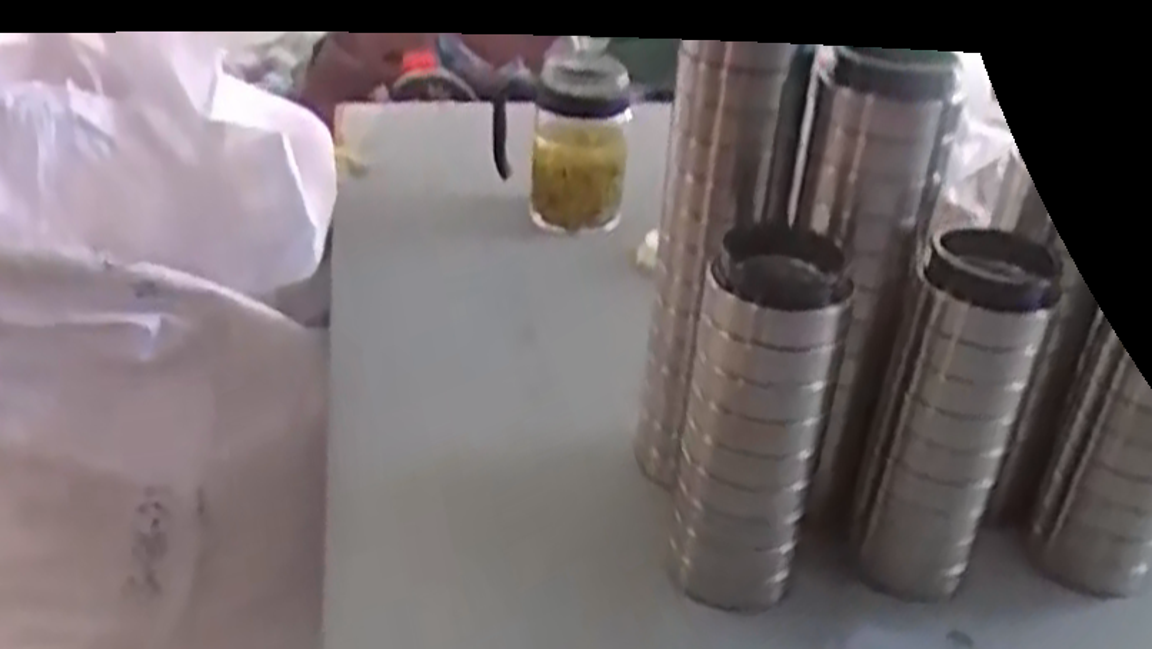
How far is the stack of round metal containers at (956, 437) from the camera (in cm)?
55.4
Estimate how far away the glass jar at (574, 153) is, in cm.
90.0
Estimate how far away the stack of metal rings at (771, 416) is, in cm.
54.4
